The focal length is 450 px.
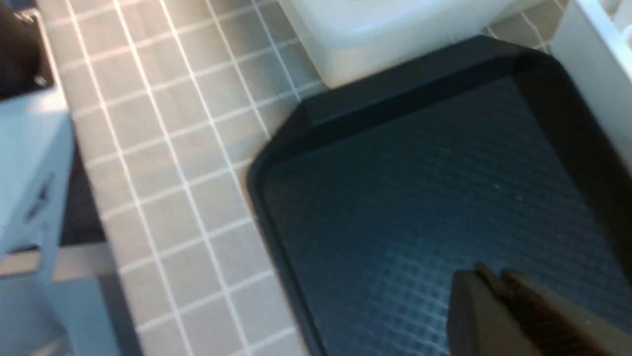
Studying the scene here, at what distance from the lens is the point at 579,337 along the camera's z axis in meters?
0.08

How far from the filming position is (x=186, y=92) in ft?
1.30

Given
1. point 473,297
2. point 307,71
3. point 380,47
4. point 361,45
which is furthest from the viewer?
point 307,71

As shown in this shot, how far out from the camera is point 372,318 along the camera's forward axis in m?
0.34

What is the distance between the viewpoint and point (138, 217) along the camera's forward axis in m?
0.36

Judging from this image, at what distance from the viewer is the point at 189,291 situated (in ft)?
1.13

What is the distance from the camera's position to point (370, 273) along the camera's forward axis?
1.151 feet

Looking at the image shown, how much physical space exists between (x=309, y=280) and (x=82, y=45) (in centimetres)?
29.2

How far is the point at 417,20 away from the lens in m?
0.27

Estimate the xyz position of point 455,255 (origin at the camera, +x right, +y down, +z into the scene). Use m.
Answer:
(0.104, 0.055, 0.358)

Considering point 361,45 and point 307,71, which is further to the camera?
point 307,71

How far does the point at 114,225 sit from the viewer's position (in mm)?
358

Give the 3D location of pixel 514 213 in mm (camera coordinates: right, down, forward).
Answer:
(156, 22, 371)

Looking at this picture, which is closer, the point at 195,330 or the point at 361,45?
the point at 361,45

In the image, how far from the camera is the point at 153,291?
345 mm

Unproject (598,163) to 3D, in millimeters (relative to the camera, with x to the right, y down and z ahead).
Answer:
(234, -20, 385)

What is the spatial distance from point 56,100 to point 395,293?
0.34m

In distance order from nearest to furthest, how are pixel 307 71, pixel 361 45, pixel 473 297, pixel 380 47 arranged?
pixel 473 297
pixel 361 45
pixel 380 47
pixel 307 71

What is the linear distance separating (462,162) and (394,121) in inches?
2.66

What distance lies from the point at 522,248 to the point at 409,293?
0.10 m

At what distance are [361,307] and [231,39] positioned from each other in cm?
26.4

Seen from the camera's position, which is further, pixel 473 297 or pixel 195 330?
pixel 195 330

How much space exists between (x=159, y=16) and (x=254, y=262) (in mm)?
248
